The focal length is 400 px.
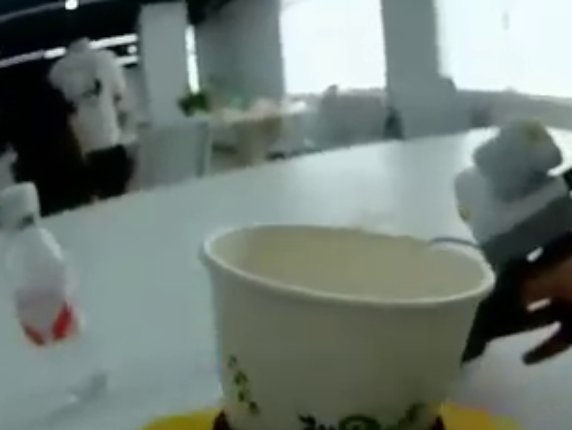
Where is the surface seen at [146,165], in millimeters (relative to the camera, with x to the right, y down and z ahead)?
(-559, -202, 1515)

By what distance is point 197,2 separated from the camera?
558.2 centimetres

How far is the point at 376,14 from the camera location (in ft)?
10.497

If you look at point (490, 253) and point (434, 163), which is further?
point (434, 163)

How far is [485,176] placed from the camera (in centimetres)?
20.2

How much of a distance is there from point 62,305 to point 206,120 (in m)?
1.584

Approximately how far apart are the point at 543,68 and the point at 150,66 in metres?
4.899

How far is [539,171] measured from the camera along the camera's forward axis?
181 millimetres

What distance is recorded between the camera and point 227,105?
3.626 m

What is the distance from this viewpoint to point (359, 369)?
0.068 meters

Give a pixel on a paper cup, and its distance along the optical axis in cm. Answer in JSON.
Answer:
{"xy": [343, 365], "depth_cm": 6.8}

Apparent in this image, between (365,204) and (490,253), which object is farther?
(365,204)

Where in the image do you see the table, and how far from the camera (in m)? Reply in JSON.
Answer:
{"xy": [85, 423], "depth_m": 0.244}

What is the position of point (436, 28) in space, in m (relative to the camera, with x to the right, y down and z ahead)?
(1.117, -1.453, 2.654)

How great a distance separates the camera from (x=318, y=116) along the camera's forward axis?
9.155 feet

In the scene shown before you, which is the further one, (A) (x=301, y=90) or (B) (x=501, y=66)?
(A) (x=301, y=90)

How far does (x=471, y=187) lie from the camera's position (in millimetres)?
218

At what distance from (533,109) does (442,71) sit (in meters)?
0.828

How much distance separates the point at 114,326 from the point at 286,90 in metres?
4.684
